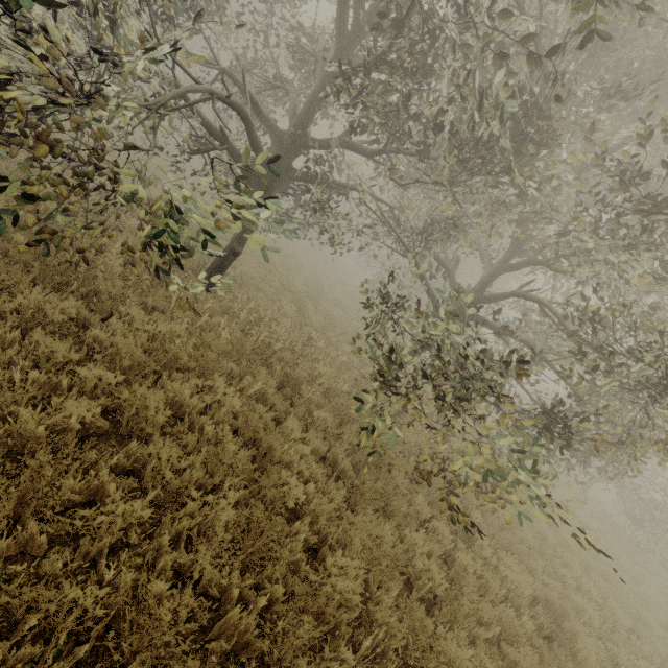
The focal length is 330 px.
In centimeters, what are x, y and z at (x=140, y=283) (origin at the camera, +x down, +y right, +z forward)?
(-91, -348, 600)

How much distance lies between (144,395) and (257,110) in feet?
22.0

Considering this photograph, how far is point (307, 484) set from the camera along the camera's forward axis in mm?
4973

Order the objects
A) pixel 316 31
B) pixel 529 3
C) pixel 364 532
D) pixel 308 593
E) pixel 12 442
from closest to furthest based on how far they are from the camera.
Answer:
pixel 12 442 → pixel 308 593 → pixel 364 532 → pixel 529 3 → pixel 316 31

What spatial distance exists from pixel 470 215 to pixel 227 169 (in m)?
8.05

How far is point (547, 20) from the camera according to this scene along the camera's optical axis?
302 inches

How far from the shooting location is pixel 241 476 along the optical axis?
13.1ft

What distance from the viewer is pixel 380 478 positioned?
5.73m

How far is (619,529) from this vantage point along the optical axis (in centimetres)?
1484

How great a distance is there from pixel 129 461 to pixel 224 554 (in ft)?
4.60

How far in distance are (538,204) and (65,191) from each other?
23.6ft

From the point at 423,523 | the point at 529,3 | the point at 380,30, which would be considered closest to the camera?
the point at 380,30

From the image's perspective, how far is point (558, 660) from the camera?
5336 mm

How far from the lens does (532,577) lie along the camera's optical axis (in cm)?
726

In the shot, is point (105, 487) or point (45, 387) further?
point (45, 387)

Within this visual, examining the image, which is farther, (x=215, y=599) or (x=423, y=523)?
(x=423, y=523)

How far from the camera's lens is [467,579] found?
17.1ft

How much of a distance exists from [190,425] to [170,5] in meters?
6.07

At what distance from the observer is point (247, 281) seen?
10.6 metres

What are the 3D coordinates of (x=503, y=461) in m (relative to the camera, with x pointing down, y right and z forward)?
(1.45, 1.92, 3.78)

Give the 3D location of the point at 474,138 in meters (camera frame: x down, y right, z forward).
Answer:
(-3.51, 2.52, 5.99)

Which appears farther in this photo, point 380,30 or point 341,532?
point 380,30

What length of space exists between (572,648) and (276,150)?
446 inches
